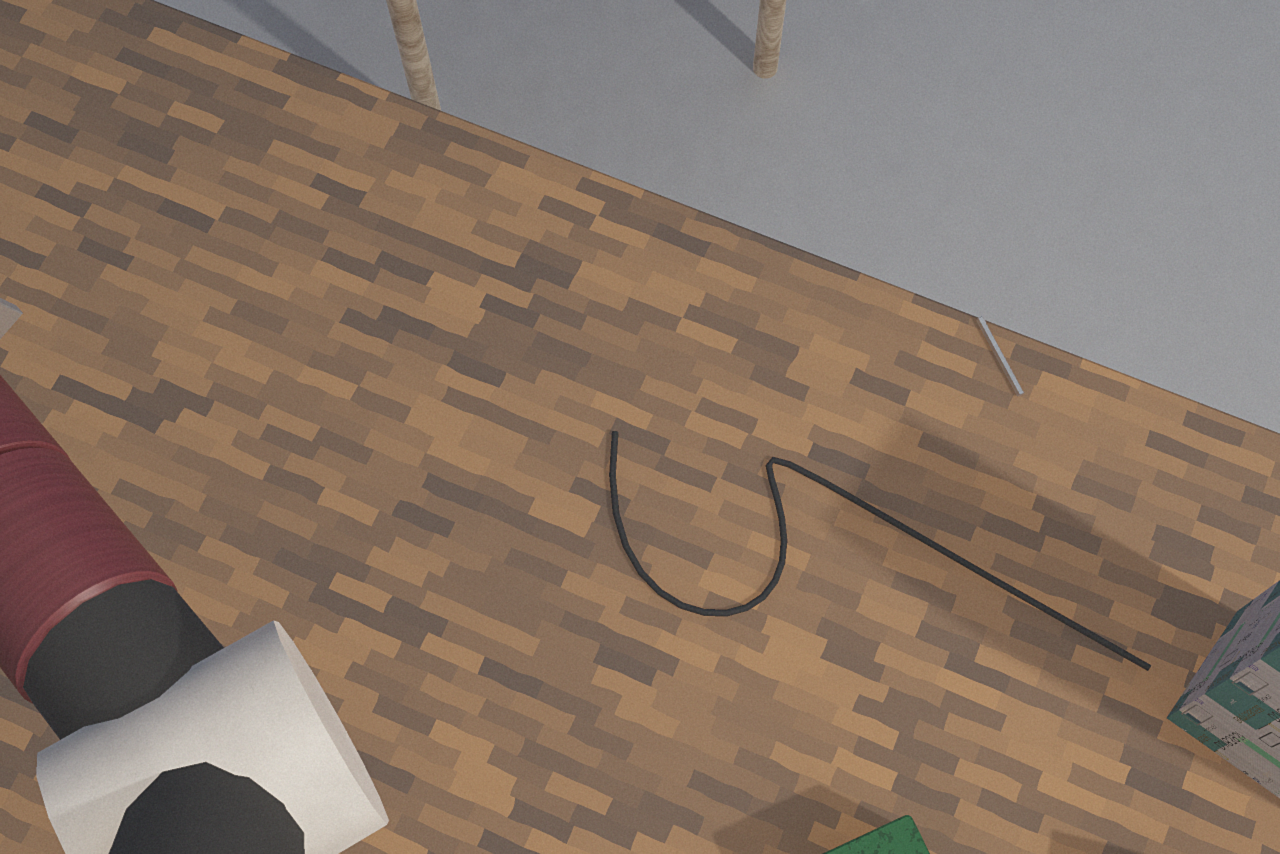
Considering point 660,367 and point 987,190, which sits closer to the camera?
point 660,367

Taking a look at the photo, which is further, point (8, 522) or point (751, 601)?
point (751, 601)

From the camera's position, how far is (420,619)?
0.850 m

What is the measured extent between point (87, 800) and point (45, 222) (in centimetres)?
51.0

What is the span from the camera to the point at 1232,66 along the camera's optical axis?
1859 mm

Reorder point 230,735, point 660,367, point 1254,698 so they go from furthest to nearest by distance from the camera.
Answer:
point 660,367 → point 1254,698 → point 230,735

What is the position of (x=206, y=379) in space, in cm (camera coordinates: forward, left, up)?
(89.7, 23.6, 2.6)

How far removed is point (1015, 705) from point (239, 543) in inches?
16.07

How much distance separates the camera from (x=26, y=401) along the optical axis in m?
0.894

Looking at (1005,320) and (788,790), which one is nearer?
(788,790)

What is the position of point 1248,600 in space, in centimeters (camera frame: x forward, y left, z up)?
(85.1, -31.3, -8.9)

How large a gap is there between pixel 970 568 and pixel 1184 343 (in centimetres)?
98.8

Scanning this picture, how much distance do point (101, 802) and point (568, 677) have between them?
35.6 cm

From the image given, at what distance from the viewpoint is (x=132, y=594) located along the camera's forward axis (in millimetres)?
558

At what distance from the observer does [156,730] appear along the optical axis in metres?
0.519

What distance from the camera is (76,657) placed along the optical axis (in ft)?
1.779

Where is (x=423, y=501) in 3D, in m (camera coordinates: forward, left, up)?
(0.872, 0.114, -0.039)

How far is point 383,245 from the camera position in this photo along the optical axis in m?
0.925

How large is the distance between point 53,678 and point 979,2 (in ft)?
5.161

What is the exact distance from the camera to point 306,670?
1.862 feet

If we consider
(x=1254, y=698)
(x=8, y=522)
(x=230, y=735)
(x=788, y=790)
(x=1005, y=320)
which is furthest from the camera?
(x=1005, y=320)

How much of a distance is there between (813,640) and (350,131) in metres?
0.393

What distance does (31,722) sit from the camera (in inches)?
32.79
